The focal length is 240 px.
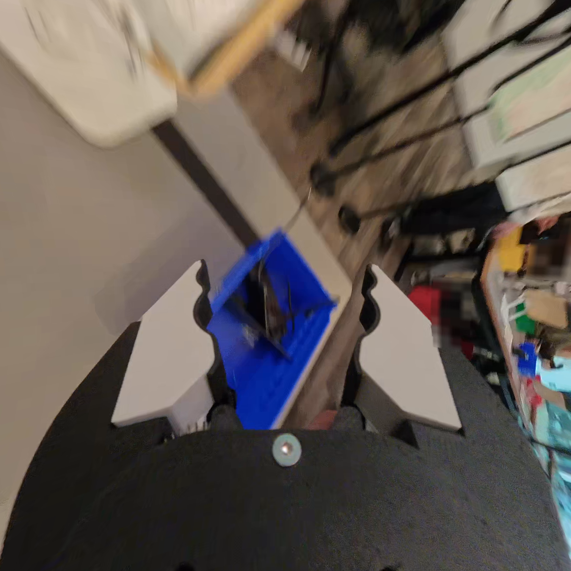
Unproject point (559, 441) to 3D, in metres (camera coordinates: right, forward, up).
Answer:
(3.990, 3.492, -2.274)

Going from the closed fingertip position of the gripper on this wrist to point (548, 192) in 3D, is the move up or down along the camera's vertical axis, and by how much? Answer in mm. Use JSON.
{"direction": "up", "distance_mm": 403}

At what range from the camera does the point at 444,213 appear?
6.009 ft

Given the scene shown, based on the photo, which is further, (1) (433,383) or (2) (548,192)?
(2) (548,192)

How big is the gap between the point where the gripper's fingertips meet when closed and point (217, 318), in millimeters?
332

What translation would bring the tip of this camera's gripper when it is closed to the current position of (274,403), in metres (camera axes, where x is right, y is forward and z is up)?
(-0.021, 0.270, -0.222)

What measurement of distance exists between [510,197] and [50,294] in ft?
5.46

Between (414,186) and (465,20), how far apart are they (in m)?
2.13

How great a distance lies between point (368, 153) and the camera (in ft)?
6.63

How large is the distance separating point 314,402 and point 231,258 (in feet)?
4.77

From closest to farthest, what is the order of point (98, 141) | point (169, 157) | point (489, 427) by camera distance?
point (489, 427) < point (98, 141) < point (169, 157)

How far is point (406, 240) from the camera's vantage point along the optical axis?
2.46 metres

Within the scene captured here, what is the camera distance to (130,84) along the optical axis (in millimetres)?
361

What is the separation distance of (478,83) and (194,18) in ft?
14.64

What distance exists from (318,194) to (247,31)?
59.01 inches

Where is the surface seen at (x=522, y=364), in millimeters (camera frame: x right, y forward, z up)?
(2268, 2294, -756)

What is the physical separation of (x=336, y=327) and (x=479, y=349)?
2486mm

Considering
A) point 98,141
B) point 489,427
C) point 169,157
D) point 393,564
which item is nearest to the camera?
point 393,564

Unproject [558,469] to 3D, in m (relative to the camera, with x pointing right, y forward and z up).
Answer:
(4.718, 4.138, -3.182)

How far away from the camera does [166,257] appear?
0.40 metres

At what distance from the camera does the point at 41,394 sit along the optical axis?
0.30 meters

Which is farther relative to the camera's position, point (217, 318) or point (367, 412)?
point (217, 318)

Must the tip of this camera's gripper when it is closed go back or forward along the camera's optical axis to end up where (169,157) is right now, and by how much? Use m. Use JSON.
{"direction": "forward", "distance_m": 0.248}

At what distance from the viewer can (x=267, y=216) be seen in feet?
1.71

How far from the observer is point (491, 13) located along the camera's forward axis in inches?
103.07

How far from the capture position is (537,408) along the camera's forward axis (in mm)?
2901

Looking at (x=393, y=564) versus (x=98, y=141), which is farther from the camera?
(x=98, y=141)
